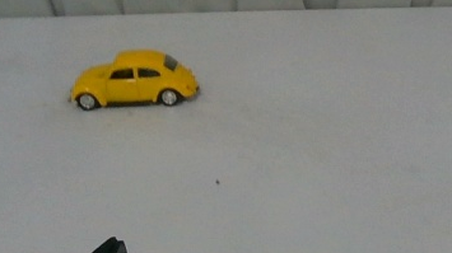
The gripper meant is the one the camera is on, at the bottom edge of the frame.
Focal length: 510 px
gripper lateral delta to the toy located at <143, 76> (cm) = left 13.1
the toy located at <143, 76> depth from viewpoint (cm) = 49.0
